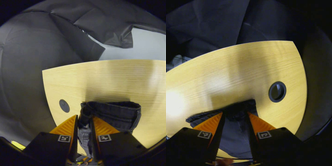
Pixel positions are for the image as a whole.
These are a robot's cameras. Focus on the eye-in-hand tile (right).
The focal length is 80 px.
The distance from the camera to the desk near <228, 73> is 144 mm.
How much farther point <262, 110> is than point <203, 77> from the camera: 37 mm.
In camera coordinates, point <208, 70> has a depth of 134 mm.
